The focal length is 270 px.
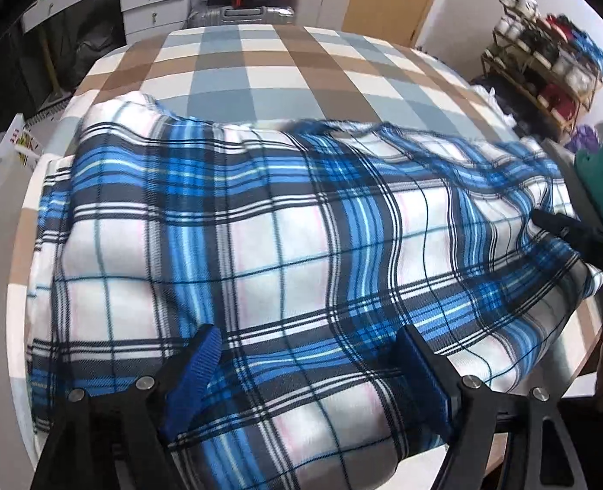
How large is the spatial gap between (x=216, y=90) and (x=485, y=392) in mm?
307

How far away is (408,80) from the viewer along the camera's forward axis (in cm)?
34.7

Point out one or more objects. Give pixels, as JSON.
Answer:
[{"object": "suitcase", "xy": [243, 14]}, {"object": "wooden shelf rack", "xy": [541, 67]}]

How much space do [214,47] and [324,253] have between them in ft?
1.203

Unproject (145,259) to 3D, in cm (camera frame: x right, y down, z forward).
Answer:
(-6.5, 0.5, 9.8)

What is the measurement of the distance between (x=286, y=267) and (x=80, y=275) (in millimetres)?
92

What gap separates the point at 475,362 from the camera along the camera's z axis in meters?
0.102

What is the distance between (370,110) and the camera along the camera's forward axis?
0.264 m

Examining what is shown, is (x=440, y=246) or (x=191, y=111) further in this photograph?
(x=191, y=111)

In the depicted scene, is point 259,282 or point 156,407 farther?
point 259,282

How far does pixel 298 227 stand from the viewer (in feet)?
0.389

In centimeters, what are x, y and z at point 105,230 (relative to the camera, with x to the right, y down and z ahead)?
(-8.3, -0.7, 9.0)

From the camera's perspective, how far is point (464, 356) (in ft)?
0.348

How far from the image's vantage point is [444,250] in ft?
0.450

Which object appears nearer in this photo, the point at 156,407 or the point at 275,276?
the point at 156,407

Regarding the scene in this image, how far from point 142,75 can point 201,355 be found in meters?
0.332

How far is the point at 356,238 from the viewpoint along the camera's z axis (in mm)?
123

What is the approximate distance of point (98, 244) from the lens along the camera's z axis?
8.8cm
